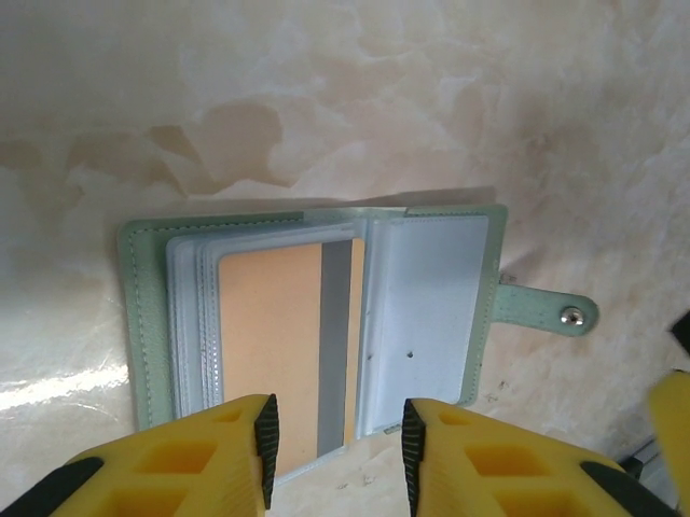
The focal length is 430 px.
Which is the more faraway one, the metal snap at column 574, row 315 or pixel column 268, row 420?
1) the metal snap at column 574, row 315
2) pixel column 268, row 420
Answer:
1
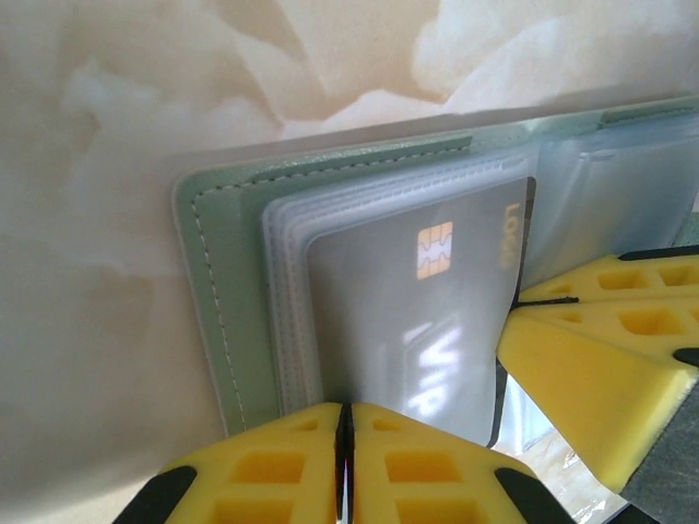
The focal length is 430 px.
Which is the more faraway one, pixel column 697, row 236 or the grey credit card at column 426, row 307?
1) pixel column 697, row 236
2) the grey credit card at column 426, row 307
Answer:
1
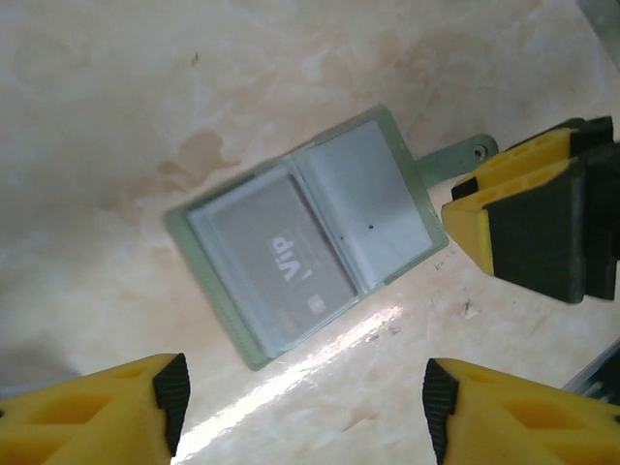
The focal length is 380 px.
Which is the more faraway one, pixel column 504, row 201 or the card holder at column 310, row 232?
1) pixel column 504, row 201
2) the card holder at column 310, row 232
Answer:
2
